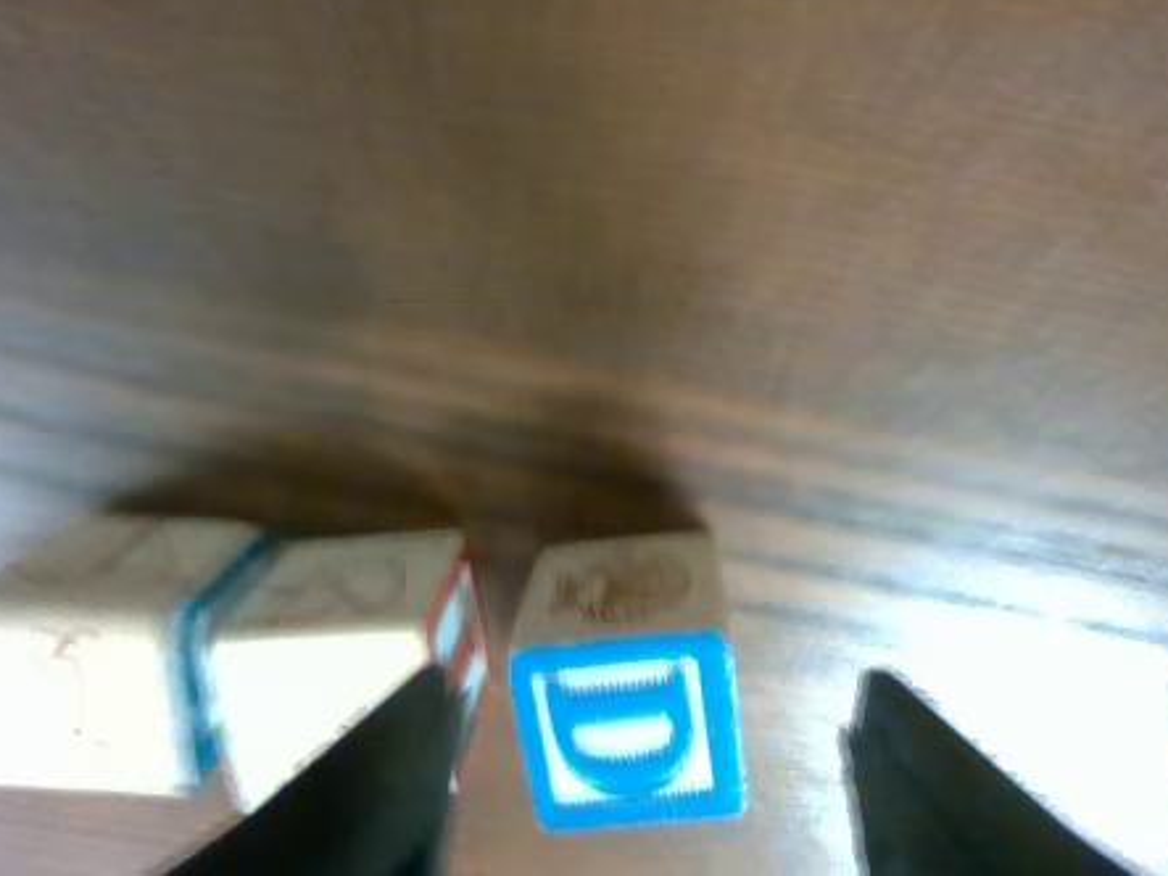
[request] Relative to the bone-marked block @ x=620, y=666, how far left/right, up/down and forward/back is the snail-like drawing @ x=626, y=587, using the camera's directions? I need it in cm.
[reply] Right 0.0 cm, up 0.8 cm and forward 1.3 cm.
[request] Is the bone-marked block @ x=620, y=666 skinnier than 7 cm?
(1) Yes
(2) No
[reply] 1
